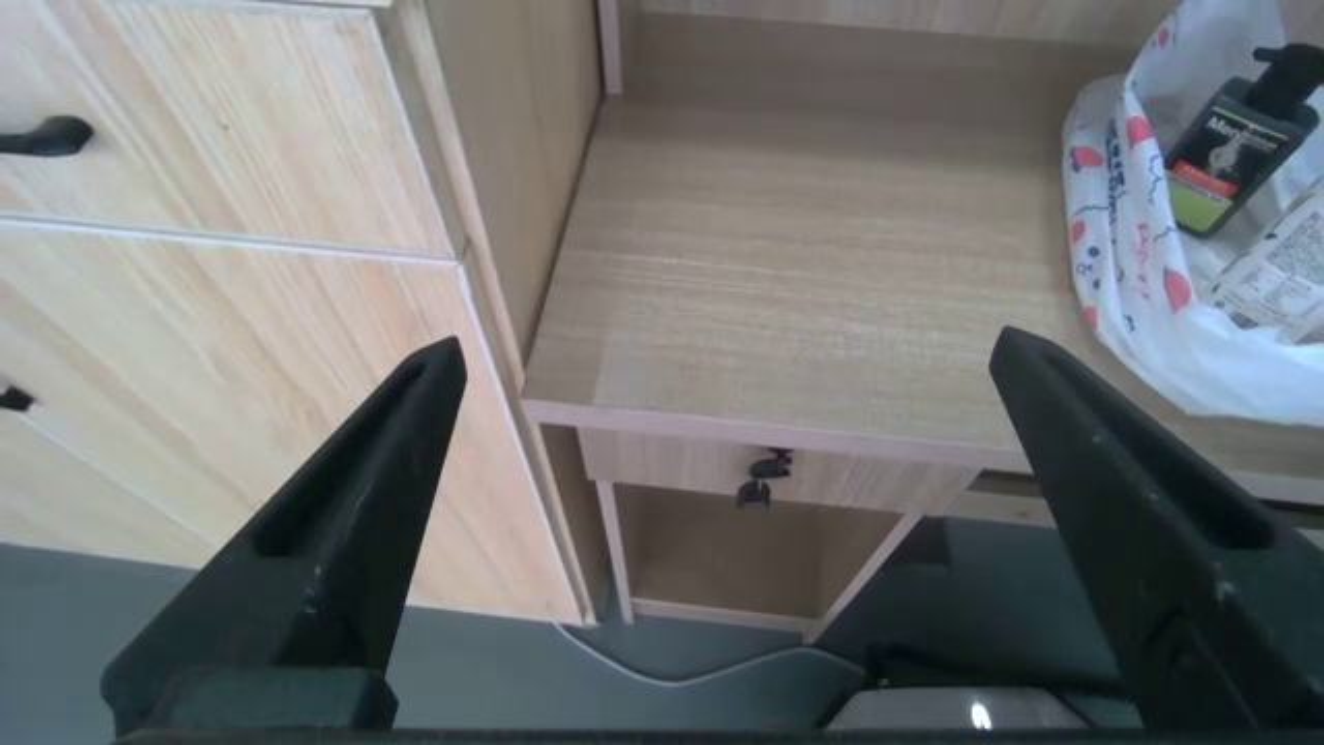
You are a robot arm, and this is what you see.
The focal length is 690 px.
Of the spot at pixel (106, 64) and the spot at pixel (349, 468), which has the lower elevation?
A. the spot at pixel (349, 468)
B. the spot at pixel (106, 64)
B
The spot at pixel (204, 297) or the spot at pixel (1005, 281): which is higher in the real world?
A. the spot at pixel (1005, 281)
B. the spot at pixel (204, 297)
B
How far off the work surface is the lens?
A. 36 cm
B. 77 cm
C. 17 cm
A
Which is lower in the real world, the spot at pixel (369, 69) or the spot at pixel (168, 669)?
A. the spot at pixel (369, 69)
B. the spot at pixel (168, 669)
A
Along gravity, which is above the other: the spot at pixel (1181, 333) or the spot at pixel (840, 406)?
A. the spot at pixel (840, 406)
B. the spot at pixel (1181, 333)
B
